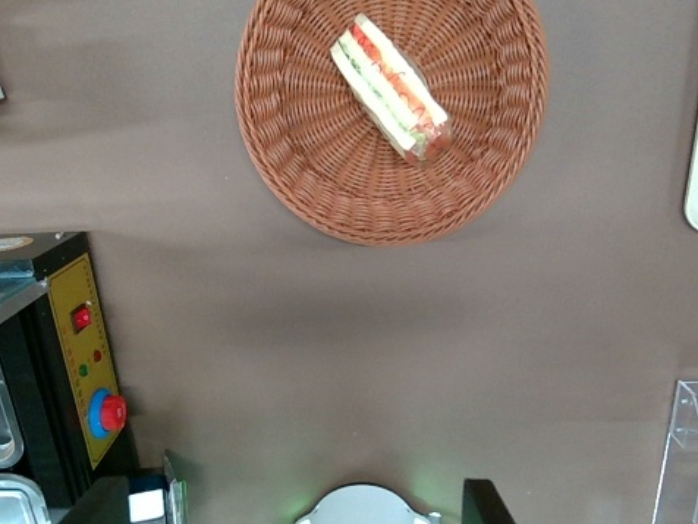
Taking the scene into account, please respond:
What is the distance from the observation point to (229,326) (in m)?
0.681

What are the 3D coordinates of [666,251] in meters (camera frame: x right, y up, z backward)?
(0.356, 0.011, -0.641)

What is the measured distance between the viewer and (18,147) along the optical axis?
0.625 meters

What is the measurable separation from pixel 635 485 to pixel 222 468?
55.0 centimetres

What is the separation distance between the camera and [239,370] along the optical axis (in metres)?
0.698

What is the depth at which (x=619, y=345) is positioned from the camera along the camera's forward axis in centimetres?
67.5

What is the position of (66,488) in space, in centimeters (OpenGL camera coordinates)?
(-31.2, -24.9, -60.3)

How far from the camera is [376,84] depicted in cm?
51.7

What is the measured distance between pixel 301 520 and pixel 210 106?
1.768 ft

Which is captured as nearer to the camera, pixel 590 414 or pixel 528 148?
pixel 528 148

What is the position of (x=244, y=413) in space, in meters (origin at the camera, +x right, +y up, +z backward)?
(-0.135, -0.194, -0.715)

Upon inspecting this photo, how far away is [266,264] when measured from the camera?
0.658 meters

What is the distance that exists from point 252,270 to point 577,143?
0.379 meters

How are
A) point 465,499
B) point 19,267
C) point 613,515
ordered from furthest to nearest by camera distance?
1. point 613,515
2. point 19,267
3. point 465,499

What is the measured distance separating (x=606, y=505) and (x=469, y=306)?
352 millimetres

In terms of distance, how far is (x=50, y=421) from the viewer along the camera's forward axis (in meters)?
0.574

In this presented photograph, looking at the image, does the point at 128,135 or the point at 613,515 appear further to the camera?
the point at 613,515

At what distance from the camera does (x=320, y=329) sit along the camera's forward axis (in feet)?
2.229

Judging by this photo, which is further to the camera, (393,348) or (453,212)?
(393,348)

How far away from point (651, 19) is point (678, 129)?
11.3 cm

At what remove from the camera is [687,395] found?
2.256ft

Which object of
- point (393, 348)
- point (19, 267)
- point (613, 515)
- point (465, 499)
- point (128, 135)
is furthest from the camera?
point (613, 515)

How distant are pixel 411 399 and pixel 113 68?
0.503 m
